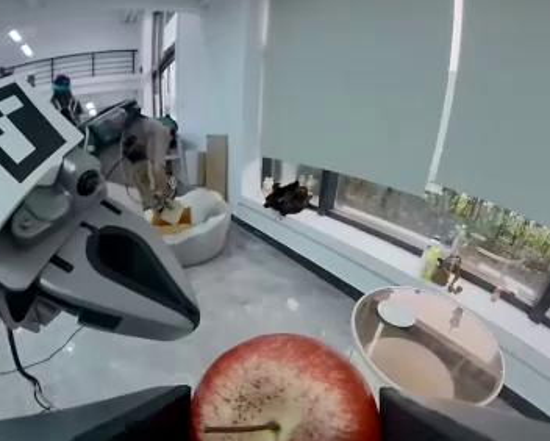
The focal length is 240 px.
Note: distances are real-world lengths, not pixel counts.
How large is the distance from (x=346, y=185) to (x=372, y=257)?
0.90 m

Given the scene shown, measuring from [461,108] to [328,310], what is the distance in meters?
1.58

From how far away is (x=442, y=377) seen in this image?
0.58 meters

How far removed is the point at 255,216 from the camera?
8.936 ft

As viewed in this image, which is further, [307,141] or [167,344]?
[307,141]

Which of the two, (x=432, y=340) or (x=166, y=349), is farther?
(x=166, y=349)

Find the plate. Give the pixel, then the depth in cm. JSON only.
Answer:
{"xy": [397, 315], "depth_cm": 85.4}

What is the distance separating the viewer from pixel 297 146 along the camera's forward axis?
231.3 centimetres

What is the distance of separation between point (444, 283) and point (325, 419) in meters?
1.55

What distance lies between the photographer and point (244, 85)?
2492 millimetres

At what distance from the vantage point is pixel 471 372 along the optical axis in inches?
22.90

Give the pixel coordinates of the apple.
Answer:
(283, 429)

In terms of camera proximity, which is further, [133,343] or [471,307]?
[133,343]

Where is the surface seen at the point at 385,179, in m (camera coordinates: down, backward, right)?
(-0.320, -1.647, 0.790)

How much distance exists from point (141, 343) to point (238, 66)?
2791mm

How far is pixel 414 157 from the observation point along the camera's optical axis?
1.44 metres

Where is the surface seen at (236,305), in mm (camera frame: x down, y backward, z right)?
(612, -1620, -282)

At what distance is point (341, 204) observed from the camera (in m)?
2.28

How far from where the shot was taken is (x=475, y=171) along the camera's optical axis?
115.0cm
